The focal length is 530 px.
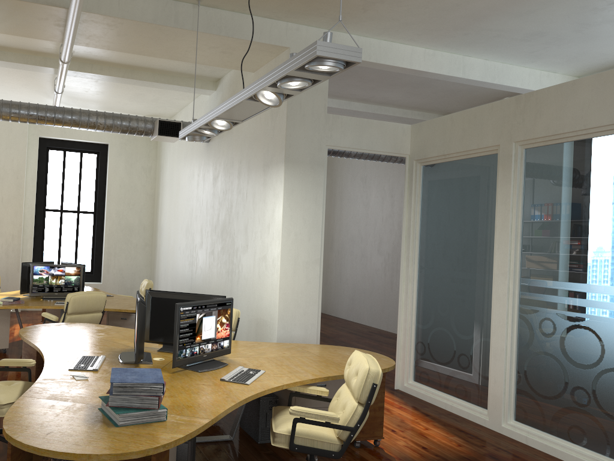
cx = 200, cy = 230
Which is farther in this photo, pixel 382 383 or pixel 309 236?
pixel 309 236

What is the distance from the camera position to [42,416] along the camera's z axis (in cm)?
307

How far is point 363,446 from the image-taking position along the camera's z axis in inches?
190

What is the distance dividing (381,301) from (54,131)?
8.33 m

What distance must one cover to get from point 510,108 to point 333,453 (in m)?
4.02

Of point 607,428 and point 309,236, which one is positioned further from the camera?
point 309,236

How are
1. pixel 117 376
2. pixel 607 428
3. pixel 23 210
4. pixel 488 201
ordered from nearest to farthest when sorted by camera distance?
pixel 117 376, pixel 607 428, pixel 488 201, pixel 23 210

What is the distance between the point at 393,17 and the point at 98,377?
506cm

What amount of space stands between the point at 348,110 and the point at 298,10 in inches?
159

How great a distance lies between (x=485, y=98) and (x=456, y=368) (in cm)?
523

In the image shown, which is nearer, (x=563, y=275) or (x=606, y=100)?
(x=606, y=100)

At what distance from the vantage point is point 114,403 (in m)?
3.06

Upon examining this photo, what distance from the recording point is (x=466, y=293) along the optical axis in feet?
19.6

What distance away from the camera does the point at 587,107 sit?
468 centimetres

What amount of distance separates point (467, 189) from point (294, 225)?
1.98m

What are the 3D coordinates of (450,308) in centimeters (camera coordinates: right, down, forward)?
(291, 90, 618)

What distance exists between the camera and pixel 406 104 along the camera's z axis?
968 cm

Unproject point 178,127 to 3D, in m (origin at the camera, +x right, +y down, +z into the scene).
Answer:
(-0.35, -1.66, 8.58)

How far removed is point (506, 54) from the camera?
23.0ft

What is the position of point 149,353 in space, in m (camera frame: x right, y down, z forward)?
(-0.47, 1.11, 4.80)

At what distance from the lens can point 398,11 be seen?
590 centimetres

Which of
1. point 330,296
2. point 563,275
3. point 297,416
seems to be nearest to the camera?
point 297,416

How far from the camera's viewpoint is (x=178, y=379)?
403 centimetres
